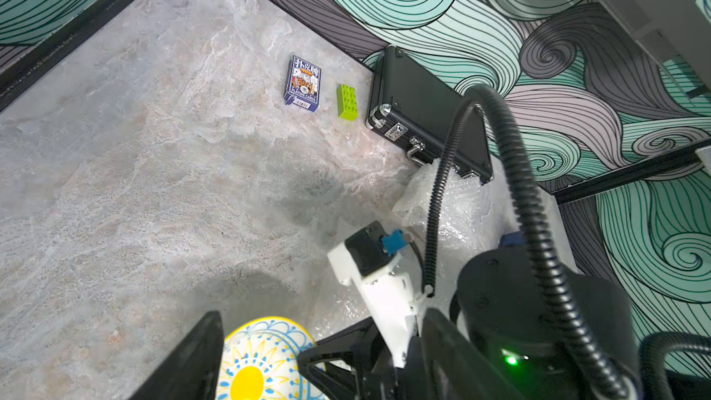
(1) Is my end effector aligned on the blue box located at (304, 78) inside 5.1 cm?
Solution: Yes
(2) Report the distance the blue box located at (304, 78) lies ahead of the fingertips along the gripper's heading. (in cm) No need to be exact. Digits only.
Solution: 44
